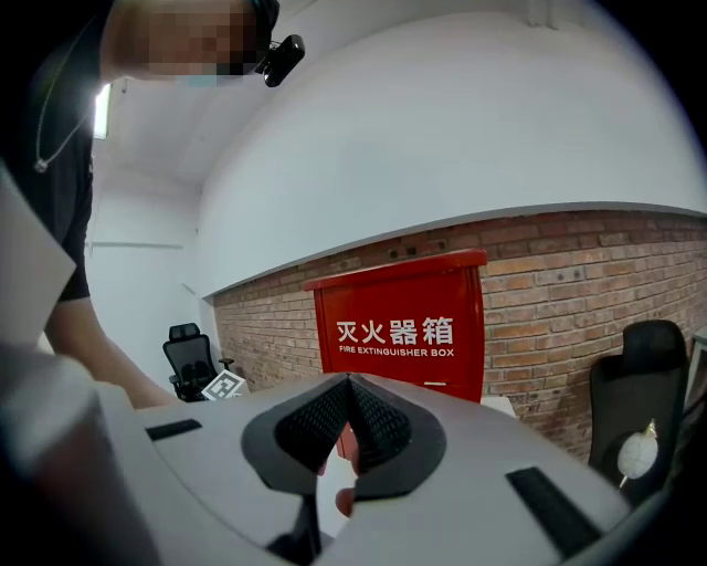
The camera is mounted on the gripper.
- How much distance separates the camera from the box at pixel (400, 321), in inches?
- 11.1 in
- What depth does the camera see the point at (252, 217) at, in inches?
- 38.8 in
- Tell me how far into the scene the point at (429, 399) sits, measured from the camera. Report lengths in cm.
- 7.1 cm
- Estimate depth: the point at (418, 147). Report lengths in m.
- 0.467 m
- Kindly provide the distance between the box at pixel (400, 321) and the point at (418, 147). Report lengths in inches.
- 24.5 in
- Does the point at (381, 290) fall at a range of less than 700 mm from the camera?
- yes
